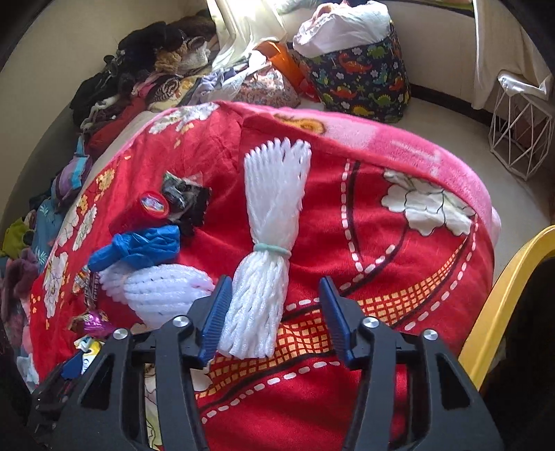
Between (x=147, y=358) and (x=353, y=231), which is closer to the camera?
(x=147, y=358)

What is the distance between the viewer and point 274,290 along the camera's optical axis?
10.9 cm

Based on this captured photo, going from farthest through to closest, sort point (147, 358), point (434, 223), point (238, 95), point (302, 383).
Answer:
point (238, 95), point (434, 223), point (302, 383), point (147, 358)

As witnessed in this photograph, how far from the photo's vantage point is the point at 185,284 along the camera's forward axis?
11.4cm

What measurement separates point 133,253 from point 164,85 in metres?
1.536

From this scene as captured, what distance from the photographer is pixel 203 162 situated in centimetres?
21.0

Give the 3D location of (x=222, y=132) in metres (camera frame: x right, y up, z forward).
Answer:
(-0.063, 0.113, 0.229)

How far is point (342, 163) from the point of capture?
0.149 metres

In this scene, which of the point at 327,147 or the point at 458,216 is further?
the point at 327,147

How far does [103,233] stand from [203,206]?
18.0 cm

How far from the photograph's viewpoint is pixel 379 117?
85.6cm

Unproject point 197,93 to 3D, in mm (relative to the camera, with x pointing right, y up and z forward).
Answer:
(-474, 817, 1043)

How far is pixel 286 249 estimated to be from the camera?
124 millimetres

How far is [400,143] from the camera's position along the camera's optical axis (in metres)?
0.162

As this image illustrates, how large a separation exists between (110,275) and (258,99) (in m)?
1.200

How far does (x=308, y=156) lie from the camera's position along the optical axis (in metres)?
0.136

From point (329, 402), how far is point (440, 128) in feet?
3.949
